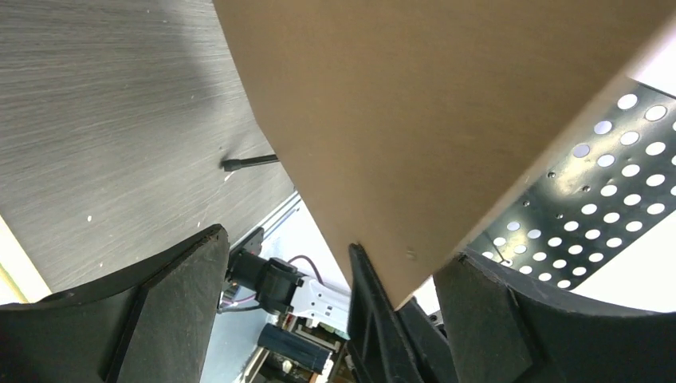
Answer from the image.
Query: What is the direct line distance between the spot at (120,301) and the spot at (199,277) in inches? Answer in JSON.
Result: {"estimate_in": 1.7}
Query: Find the distance between the spot at (120,301) and the camera. (in inches) Answer in JSON.
Result: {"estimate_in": 2.8}
Query: At what distance from the camera does the spot at (199,277) appear in inches? Answer in JSON.
Result: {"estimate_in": 4.4}
Query: How far does the spot at (68,216) sit from the spot at (666,244) in inches? Answer in JSON.
Result: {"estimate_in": 35.3}
Query: Work out how far the spot at (666,244) is from the camera's viewpoint. (in inches) Answer in JSON.
Result: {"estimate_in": 24.2}
Query: Estimate, in the real 3D scene, the distance from the spot at (80,58) to the spot at (456,254). (in inches) Answer in JSON.
Result: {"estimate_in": 12.5}
